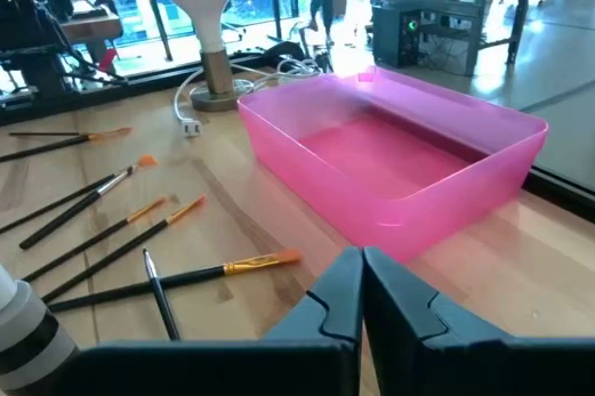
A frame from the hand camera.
> If every pixel's y were replaced by height minus y, which side would the paintbrush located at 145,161 land on, left or right?
left
> Which thirds line could the paintbrush reach without crossing the centre of the frame: left or right?
left
> To get the pink tray located at 404,155 centred in the shot as soon as possible, should the camera turn right or left?
right
